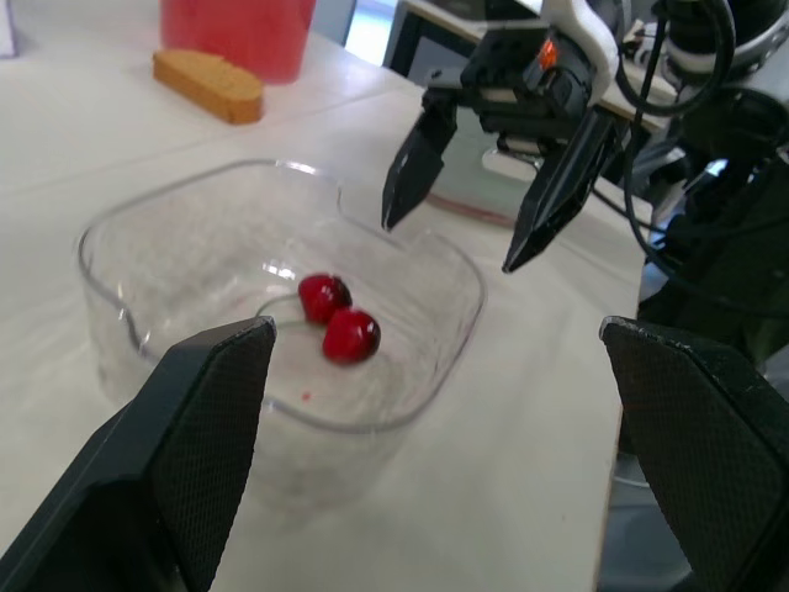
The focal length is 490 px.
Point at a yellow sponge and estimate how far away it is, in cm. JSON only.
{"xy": [207, 84], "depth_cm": 45.2}
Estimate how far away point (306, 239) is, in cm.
34.3
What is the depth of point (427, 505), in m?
0.225
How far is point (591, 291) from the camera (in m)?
0.439
